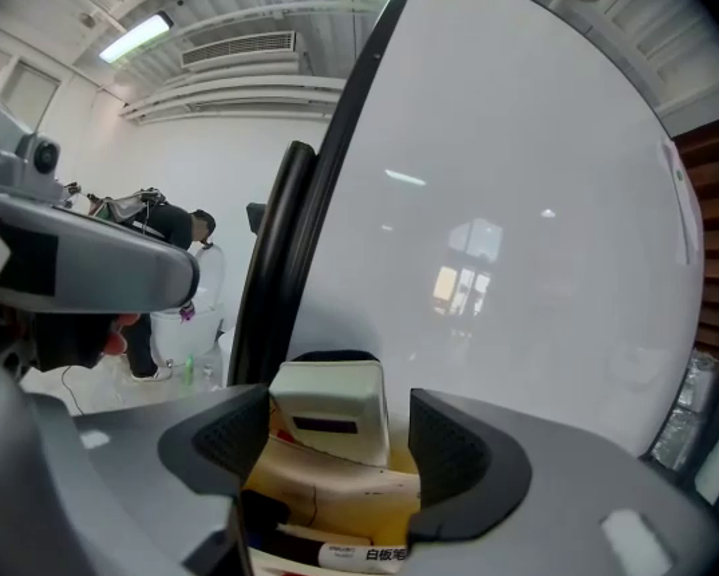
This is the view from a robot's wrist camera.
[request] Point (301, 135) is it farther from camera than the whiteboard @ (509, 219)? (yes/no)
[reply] yes
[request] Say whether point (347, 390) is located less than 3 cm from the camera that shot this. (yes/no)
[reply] no
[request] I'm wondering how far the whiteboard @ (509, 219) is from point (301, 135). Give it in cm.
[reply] approx. 226.5 cm
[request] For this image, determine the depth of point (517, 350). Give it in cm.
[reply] approx. 13.3 cm
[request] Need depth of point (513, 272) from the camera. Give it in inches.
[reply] approx. 5.0 in
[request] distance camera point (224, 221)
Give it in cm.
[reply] approx. 176.1 cm
